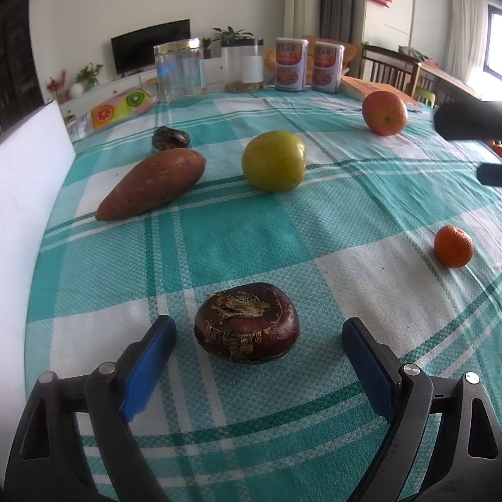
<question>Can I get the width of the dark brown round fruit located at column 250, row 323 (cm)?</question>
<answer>About 4.3 cm</answer>
